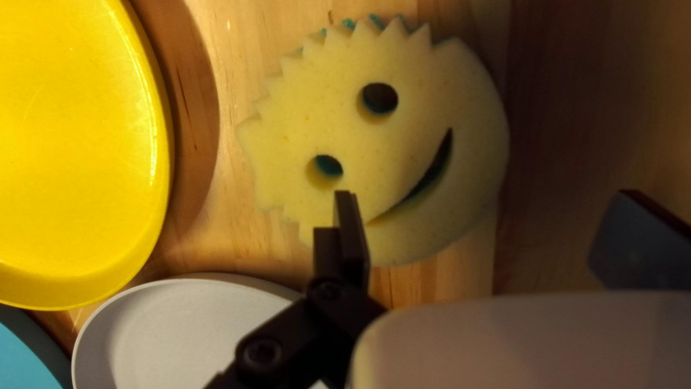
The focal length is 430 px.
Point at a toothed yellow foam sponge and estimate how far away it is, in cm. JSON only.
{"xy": [376, 124], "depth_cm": 16.1}
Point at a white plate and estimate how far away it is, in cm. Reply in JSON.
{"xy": [159, 336], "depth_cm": 29.1}
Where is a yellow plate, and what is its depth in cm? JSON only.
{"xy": [47, 136], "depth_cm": 24.2}
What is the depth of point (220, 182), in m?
0.231
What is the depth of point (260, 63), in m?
0.198
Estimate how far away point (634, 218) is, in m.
0.128
